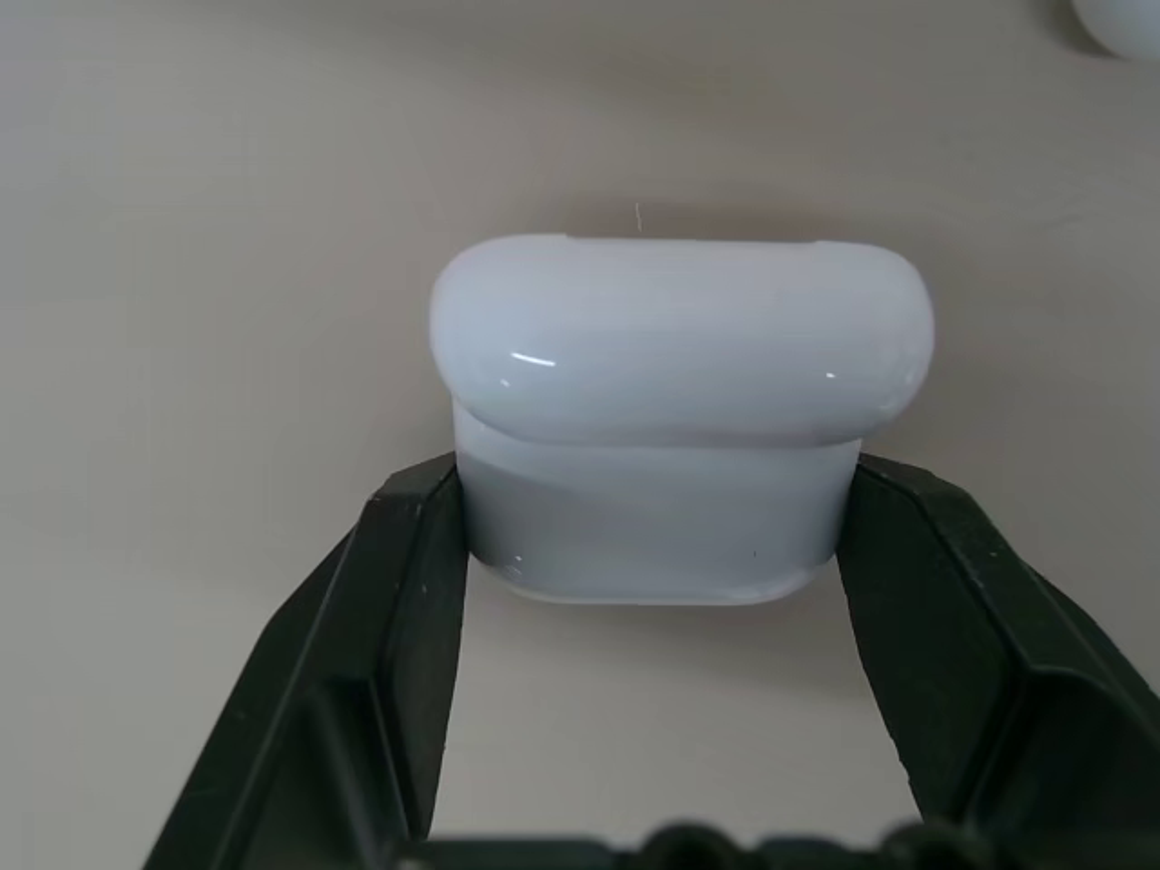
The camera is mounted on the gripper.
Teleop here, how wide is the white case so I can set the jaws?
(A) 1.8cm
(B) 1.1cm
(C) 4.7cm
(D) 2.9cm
(C) 4.7cm
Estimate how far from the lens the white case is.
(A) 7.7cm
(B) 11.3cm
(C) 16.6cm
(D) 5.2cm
(A) 7.7cm
